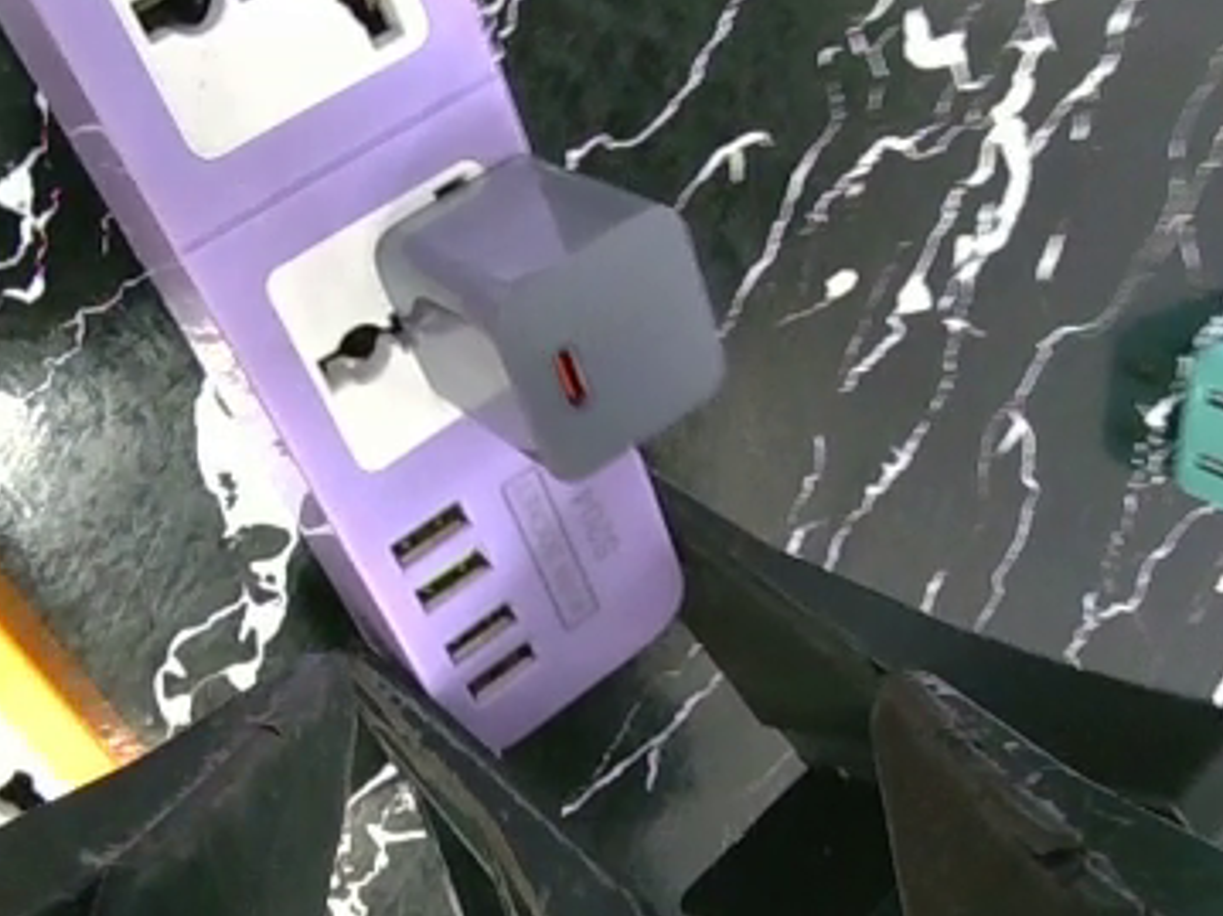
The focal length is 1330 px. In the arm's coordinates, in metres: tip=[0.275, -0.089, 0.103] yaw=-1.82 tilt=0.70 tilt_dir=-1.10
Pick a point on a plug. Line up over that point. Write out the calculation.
Plug: at (546, 294)
Going straight down, the gripper lands at: (408, 510)
Gap right in the picture ≈ 0.004 m
Gap up in the picture ≈ 0.039 m
Picture right, in the arm's axes = (cos(yaw), sin(yaw)) = (cos(-1.82), sin(-1.82)) = (-0.247, -0.969)
Picture up, in the arm's axes = (-sin(yaw), cos(yaw)) = (0.969, -0.247)
Move = gap right × picture right + gap up × picture up = 0.004 × (-0.247, -0.969) + 0.039 × (0.969, -0.247) = (0.037, -0.014) m
Goal = tip + move = (0.275, -0.089) + (0.037, -0.014) = (0.312, -0.103) m
Distance to move = √(0.037² + (-0.014)²) = 0.040 m
Lined up before the move (within 0.02 m)? 0.040 ≥ 0.02, so no
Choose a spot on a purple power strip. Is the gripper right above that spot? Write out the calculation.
Purple power strip: at (236, 151)
Going straight down, the gripper lands at: (408, 510)
Gap right in the picture ≈ -0.021 m
Gap up in the picture ≈ 0.054 m
Picture right, in the arm's axes = (cos(yaw), sin(yaw)) = (cos(-1.82), sin(-1.82)) = (-0.247, -0.969)
Picture up, in the arm's axes = (-sin(yaw), cos(yaw)) = (0.969, -0.247)
Move = gap right × picture right + gap up × picture up = -0.021 × (-0.247, -0.969) + 0.054 × (0.969, -0.247) = (0.058, 0.007) m
Goal = tip + move = (0.275, -0.089) + (0.058, 0.007) = (0.333, -0.082) m
Distance to move = √(0.058² + 0.007²) = 0.058 m
Lined up (within 0.02 m)? 0.058 ≥ 0.02, so no
